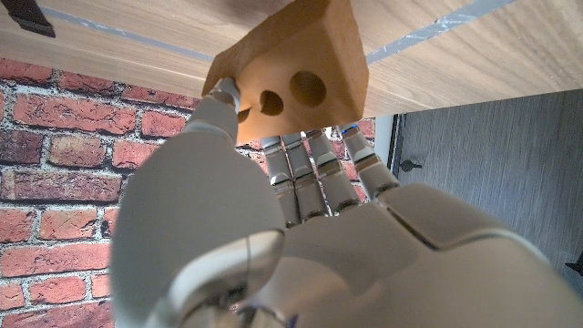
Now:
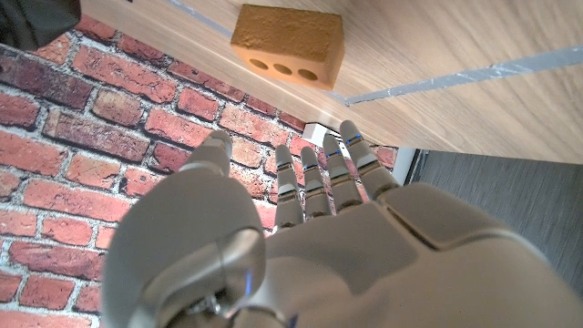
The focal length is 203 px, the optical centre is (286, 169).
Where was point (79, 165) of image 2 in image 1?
[52, 221]
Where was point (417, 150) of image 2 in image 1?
[395, 115]
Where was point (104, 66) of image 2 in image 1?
[50, 111]
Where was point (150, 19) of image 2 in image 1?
[83, 50]
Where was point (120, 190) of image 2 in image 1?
[104, 235]
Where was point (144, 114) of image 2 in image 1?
[108, 150]
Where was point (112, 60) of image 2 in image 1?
[57, 102]
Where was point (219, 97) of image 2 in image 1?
[185, 112]
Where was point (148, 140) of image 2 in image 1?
[120, 176]
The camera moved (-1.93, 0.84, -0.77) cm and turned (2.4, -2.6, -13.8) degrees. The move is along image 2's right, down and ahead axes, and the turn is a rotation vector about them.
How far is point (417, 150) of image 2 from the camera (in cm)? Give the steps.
Same point in image 1: (395, 115)
Lens distortion: small
Corrected for the turn = (395, 115) rotated by (-2.4, 2.6, 13.8) degrees = (415, 152)
Shift in x = 415 - 417 = -2 px, too small to triangulate
Depth ≈ 177.3 cm
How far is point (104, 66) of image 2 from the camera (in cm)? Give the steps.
Same point in image 1: (50, 111)
Lens distortion: small, but non-square pixels can throw off triangulation
Depth ≈ 42.5 cm
